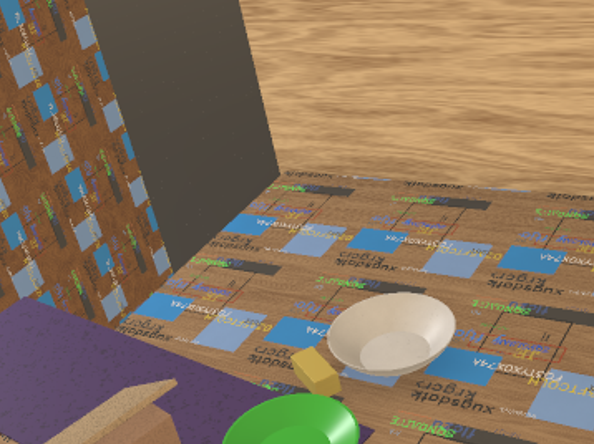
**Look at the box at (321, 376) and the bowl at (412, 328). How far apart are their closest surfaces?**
Around 1.0 centimetres.

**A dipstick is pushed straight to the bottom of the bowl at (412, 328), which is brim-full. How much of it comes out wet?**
Around 3.3 centimetres.

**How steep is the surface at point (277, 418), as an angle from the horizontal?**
Around 31 deg.

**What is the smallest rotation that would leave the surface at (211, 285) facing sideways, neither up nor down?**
Around 90 deg.

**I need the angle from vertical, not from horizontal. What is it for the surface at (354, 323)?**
Around 42 deg.

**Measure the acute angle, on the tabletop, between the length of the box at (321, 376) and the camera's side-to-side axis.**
Around 64 deg.

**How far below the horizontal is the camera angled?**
Around 29 deg.

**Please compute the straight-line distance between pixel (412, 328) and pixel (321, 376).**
Around 13.8 centimetres.

